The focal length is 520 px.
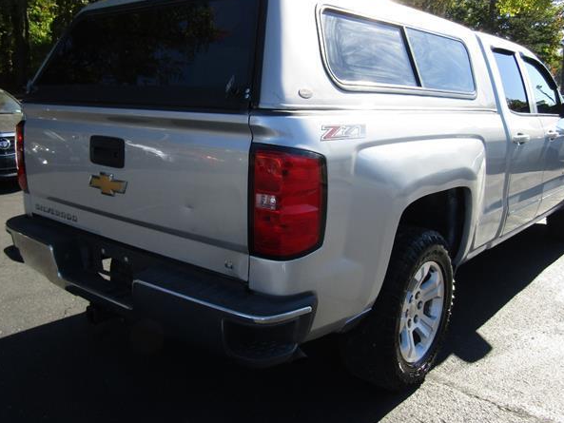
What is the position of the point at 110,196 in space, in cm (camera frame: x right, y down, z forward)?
(-85, -8, 257)

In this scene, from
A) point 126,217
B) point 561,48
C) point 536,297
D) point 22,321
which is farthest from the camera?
point 561,48

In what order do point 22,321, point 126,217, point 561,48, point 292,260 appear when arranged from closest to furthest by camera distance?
point 292,260
point 126,217
point 22,321
point 561,48

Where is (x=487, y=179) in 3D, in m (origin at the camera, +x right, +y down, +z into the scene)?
(1.27, -0.20, 3.27)

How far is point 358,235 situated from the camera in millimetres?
2223

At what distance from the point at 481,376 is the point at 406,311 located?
2.21ft

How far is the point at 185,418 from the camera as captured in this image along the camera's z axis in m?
2.56

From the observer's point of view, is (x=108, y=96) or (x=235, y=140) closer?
(x=235, y=140)

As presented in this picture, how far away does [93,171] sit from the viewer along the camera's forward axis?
263cm

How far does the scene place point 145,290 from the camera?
7.17 ft

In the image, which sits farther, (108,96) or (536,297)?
(536,297)

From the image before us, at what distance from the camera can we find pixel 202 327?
2044 mm

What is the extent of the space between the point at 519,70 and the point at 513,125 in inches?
28.8

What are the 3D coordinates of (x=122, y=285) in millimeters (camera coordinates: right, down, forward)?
(-806, 372, 2633)

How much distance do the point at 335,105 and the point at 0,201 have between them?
20.1 feet

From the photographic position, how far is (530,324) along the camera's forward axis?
366 cm

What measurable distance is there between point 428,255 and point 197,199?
4.11 feet

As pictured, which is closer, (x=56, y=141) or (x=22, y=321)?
(x=56, y=141)

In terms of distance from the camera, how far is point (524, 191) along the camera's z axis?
3939 millimetres

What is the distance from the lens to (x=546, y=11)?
98.9ft

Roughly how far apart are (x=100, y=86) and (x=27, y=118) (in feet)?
2.20

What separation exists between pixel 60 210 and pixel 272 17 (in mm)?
1680

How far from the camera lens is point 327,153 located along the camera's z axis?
2046 mm
